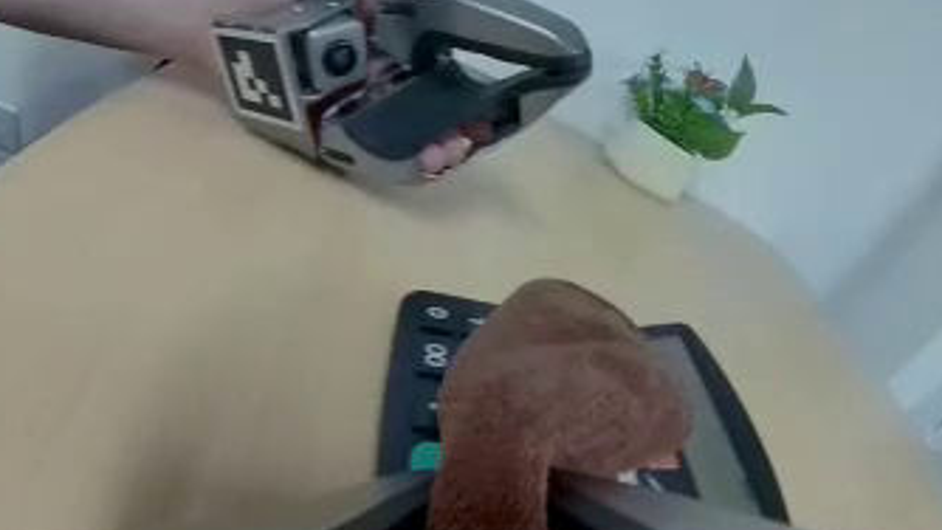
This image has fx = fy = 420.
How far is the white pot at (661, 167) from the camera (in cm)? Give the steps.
Actual span ≈ 13.3 cm
Edge pixels: (609, 136), (689, 184)
Apparent span = √((689 - 609)² + (184 - 136)²) = 93 px
Depth = focal length × actual span / apparent span = 420 × 13.3 / 93 = 60.1 cm
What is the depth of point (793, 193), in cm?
80.3
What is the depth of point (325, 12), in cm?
17.7
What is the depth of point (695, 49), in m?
0.608
